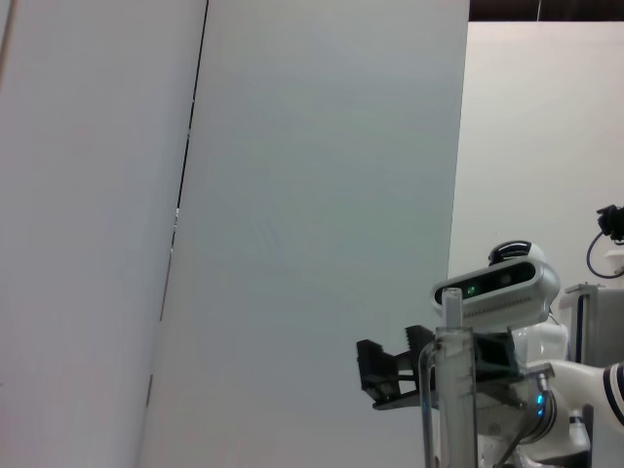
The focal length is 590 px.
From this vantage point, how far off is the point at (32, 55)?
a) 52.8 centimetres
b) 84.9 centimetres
a)
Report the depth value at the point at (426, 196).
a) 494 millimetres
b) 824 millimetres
b)
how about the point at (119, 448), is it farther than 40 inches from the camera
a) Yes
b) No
b)
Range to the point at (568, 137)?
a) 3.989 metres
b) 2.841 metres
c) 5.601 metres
b)
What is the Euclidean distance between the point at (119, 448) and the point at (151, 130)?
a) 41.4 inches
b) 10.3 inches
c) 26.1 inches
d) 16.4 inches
d)
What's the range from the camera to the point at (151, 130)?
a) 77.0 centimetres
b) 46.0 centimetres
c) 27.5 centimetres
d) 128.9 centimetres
a)
